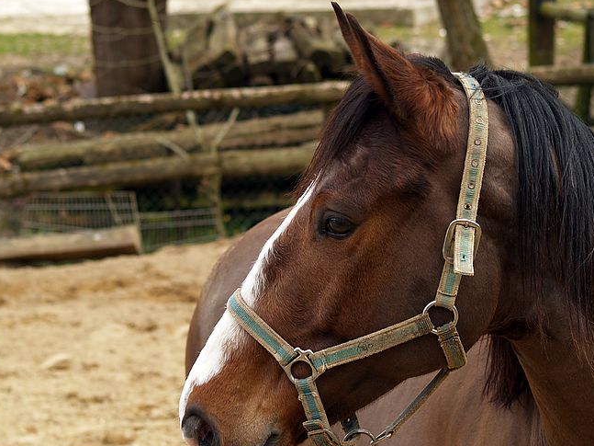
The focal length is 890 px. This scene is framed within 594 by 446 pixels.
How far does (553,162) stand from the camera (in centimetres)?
180

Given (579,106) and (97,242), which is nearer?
(97,242)

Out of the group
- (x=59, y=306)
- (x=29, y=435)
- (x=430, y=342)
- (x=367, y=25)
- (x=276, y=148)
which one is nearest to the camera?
(x=430, y=342)

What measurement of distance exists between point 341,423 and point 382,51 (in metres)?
0.79

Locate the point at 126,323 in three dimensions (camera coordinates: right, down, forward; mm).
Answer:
(-1156, 678, 6017)

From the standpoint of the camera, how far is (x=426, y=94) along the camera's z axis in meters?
1.75

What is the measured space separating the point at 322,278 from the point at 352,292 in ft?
0.21

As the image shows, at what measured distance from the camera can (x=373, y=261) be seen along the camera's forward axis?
175cm

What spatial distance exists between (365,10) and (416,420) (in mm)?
11451

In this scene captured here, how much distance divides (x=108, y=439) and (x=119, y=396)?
1.71 ft

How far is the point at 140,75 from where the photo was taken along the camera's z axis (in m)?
9.26

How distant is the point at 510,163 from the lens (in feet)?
5.90

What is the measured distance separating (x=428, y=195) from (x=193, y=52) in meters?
7.90

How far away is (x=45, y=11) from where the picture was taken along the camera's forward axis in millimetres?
15016

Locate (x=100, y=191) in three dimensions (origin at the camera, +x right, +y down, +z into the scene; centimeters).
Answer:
(-175, -28, 794)

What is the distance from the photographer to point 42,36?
13.4 m

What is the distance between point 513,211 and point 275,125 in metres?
6.86

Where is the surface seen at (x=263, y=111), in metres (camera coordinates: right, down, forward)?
(-0.34, -1.10, 8.83)

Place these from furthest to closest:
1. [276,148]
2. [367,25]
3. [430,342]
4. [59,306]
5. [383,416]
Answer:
[367,25] → [276,148] → [59,306] → [383,416] → [430,342]

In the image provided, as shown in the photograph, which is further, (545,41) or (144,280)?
(545,41)

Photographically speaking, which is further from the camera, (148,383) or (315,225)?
(148,383)

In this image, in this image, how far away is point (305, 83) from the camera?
9051 mm

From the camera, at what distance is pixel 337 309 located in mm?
1771
